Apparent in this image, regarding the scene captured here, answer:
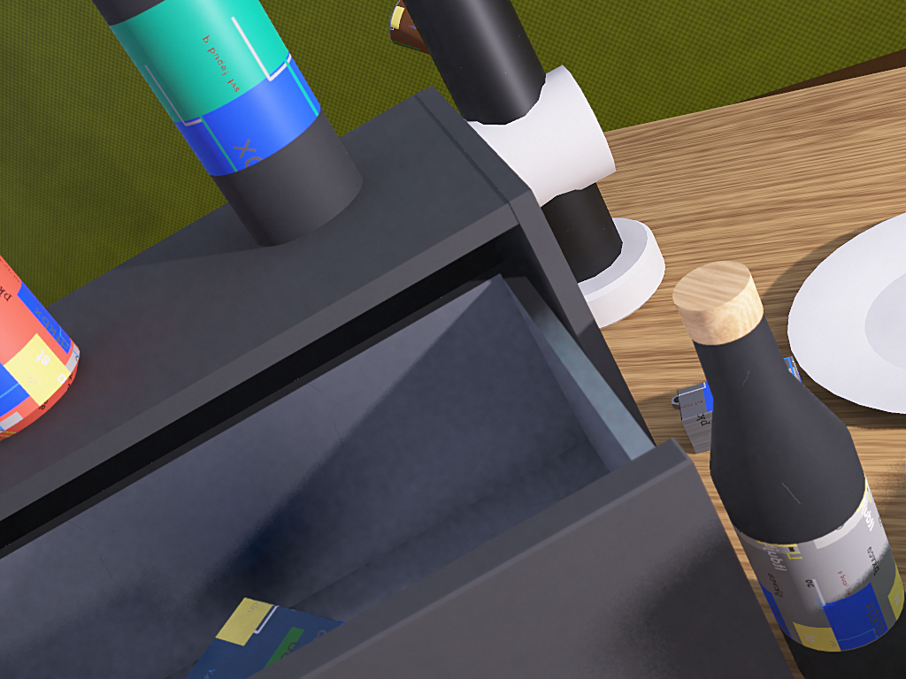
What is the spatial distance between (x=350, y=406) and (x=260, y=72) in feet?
0.48

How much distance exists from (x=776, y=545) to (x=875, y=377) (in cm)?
23.9

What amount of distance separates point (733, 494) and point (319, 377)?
0.589 feet

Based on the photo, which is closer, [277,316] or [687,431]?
[277,316]

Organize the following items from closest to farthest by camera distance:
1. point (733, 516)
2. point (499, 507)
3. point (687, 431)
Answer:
point (733, 516) → point (499, 507) → point (687, 431)

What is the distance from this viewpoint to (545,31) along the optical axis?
2982 mm

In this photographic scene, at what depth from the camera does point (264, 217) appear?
1.491 feet

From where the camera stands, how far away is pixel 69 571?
0.44 meters

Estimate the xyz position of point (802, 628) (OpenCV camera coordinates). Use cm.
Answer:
(15.8, 13.1, 45.3)

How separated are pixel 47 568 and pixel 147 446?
16.7 cm

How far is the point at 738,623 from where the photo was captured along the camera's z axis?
0.28 m

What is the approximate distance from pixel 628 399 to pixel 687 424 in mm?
208

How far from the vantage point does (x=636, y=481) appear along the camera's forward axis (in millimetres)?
255

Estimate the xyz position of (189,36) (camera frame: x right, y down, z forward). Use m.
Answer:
(-0.107, -0.123, 0.408)

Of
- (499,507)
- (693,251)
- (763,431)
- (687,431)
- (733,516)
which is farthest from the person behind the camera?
(693,251)

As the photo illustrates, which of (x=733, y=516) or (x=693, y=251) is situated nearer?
(x=733, y=516)

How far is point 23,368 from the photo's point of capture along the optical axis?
421mm

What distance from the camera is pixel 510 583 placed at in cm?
25.7

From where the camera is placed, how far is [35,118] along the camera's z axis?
11.908 feet

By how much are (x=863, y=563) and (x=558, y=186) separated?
1.316ft

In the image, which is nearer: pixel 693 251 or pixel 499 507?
pixel 499 507

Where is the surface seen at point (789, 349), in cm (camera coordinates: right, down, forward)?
(23.0, 0.7, 68.6)

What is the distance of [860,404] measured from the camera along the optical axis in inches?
23.38
